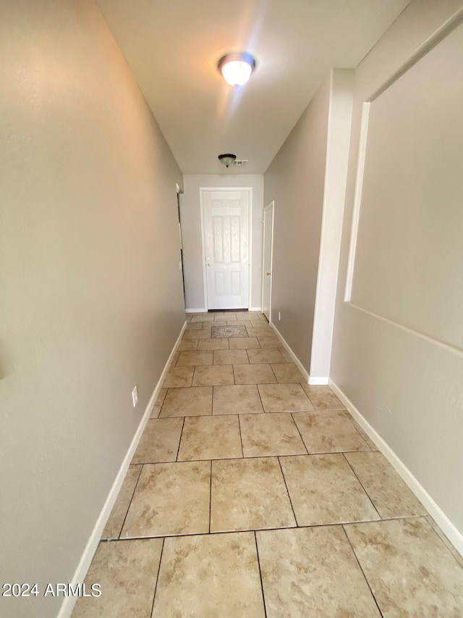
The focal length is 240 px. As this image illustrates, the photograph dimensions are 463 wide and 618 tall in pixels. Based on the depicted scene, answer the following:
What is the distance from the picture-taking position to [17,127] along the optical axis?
28.5 inches

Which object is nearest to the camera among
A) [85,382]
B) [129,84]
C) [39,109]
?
[39,109]

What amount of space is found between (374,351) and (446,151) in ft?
3.80

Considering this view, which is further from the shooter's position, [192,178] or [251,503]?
[192,178]

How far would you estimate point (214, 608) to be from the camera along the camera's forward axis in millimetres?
894

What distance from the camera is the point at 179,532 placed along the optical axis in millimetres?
1133

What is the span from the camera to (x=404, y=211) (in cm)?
135

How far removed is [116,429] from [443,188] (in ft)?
6.84

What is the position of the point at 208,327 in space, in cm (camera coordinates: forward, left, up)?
(400, 38, -30)

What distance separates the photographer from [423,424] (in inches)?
49.4

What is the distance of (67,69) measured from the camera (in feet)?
3.19

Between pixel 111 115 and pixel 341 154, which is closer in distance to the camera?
pixel 111 115

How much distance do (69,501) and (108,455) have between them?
328mm

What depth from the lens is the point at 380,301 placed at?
158 cm

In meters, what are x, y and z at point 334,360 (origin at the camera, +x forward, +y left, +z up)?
(2.20, -0.96, -0.48)

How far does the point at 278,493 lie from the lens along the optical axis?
1.30m

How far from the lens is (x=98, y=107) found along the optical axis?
1.22m

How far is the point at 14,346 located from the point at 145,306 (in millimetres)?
1214

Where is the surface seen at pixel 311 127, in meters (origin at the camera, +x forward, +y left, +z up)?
(2.12, -0.72, 1.62)

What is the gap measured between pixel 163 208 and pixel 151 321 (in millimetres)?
1351

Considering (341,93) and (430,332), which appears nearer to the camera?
(430,332)

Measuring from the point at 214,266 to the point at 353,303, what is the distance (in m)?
3.17

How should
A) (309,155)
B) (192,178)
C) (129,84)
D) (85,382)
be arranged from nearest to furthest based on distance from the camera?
(85,382) < (129,84) < (309,155) < (192,178)
